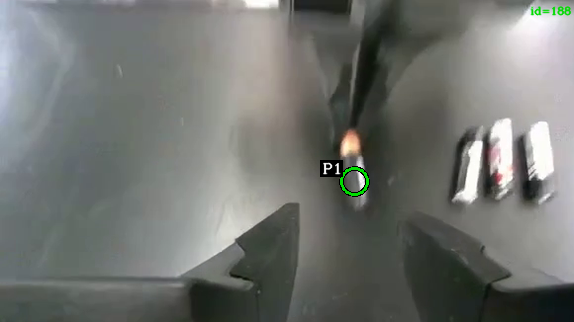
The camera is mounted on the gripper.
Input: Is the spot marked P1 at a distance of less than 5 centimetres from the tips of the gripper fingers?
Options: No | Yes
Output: No
